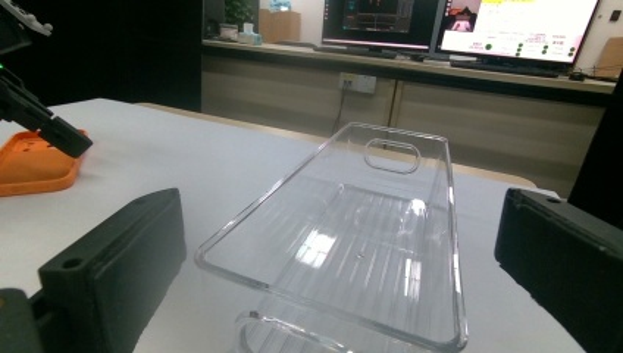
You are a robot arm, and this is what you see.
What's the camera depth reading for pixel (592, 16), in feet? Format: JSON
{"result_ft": 4.5}
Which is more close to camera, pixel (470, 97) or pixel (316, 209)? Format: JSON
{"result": "pixel (316, 209)"}
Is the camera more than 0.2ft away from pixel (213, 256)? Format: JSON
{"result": true}
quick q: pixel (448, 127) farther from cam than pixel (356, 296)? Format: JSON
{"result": true}
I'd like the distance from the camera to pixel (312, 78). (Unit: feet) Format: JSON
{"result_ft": 5.1}
